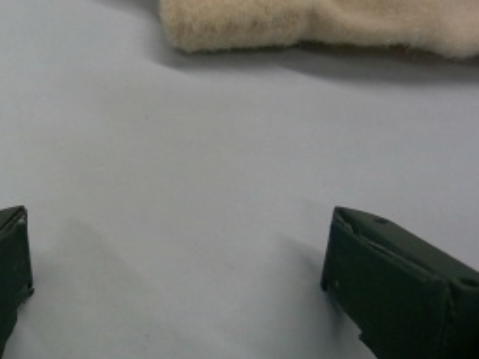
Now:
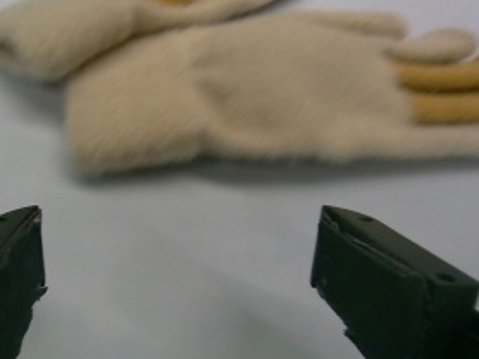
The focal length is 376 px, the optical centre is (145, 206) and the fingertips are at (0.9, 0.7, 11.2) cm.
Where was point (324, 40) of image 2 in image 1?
out of view
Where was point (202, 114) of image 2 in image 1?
out of view
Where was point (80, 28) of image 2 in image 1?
out of view
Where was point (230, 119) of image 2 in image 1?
out of view
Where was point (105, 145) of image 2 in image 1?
[208, 12]
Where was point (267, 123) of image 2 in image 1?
[385, 4]
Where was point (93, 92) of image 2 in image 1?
out of view
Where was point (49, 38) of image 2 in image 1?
out of view
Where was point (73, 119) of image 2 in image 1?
out of view
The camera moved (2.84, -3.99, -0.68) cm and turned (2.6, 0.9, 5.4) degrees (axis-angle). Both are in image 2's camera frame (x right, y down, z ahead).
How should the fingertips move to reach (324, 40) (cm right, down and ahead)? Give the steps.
Same point in image 1: out of view, so can't triangulate
Estimated depth ≈ 15.4 cm
Right of the camera = (x - centre x) * depth / focal length = (324 - 145) * 15.4 / 376 = 7.3 cm
Down from the camera = (y - centre y) * depth / focal length = (40 - 206) * 15.4 / 376 = -6.8 cm
Offset = (right, down, depth) - fingertips = (7.3, -6.8, 15.4) - (0.9, 0.7, 11.2) = (6.4, -7.5, 4.2) cm
Between the fingers? no
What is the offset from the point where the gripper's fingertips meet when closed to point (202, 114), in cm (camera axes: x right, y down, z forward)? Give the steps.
Same point in image 1: out of view, so can't triangulate
Estimated depth ≈ 14.1 cm
Right of the camera = (x - centre x) * depth / focal length = (202 - 145) * 14.1 / 376 = 2.1 cm
Down from the camera = (y - centre y) * depth / focal length = (114 - 206) * 14.1 / 376 = -3.5 cm
Offset = (right, down, depth) - fingertips = (2.1, -3.5, 14.1) - (0.9, 0.7, 11.2) = (1.2, -4.2, 2.9) cm
Between the fingers? no
